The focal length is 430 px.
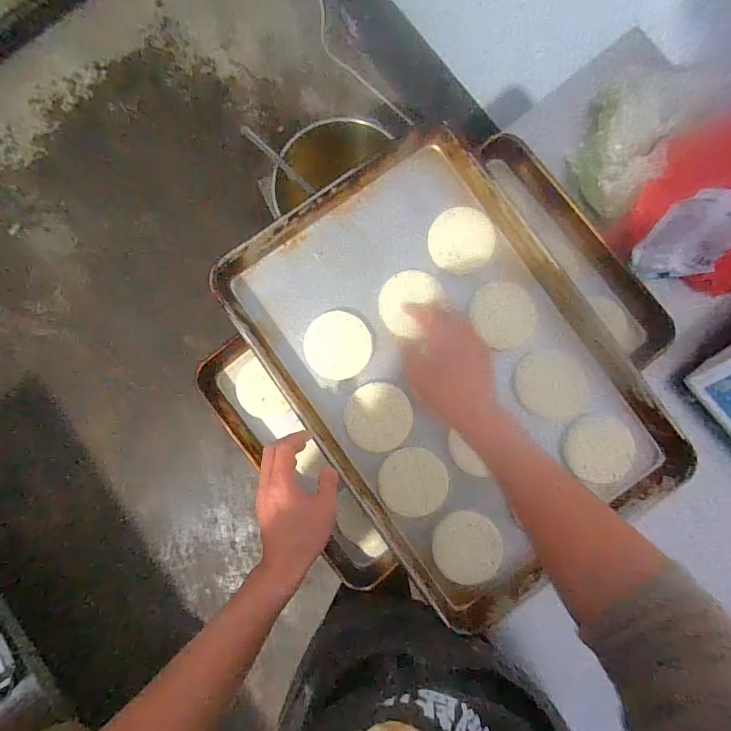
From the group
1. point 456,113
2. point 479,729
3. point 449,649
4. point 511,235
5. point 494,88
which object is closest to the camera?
point 479,729

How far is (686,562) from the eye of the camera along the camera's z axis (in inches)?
28.94

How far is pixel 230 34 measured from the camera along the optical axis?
5.432ft

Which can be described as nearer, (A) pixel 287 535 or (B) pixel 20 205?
(A) pixel 287 535

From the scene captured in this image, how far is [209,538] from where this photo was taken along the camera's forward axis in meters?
1.47

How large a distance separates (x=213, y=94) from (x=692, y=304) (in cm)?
165.6

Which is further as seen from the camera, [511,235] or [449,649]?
[511,235]

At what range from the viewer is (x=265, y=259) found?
622 millimetres

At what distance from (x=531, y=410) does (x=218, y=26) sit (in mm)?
1877

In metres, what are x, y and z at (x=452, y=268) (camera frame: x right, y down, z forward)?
(0.125, -0.139, 0.622)

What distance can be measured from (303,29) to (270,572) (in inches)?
72.34

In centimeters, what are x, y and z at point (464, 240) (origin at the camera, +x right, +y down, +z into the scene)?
(14.0, -17.9, 61.9)

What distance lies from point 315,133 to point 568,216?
79.4cm

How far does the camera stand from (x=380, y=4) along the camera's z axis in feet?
4.83

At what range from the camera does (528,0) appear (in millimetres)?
1034

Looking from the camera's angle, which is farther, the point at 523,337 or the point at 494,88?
the point at 494,88

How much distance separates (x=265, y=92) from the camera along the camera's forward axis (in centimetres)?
158.7

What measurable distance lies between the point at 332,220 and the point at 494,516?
1.568 feet

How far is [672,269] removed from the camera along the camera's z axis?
655mm

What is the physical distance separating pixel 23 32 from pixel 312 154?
43.91 inches

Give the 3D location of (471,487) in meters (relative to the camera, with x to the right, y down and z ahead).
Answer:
(0.152, 0.175, 0.611)

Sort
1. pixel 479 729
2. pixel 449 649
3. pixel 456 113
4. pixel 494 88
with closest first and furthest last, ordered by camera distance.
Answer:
pixel 479 729
pixel 449 649
pixel 494 88
pixel 456 113

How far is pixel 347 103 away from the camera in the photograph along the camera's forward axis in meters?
1.56
